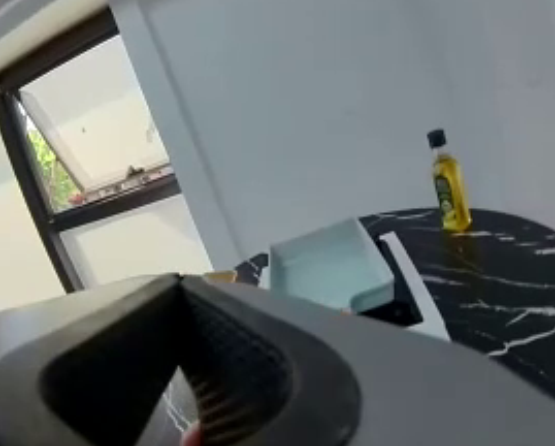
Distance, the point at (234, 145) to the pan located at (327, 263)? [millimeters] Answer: 670mm
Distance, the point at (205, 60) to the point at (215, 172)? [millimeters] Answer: 407mm
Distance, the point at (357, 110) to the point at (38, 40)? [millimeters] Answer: 1459mm
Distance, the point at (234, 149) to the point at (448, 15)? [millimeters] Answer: 835mm
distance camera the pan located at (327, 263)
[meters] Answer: 0.546m
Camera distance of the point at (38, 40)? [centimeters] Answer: 99.4cm
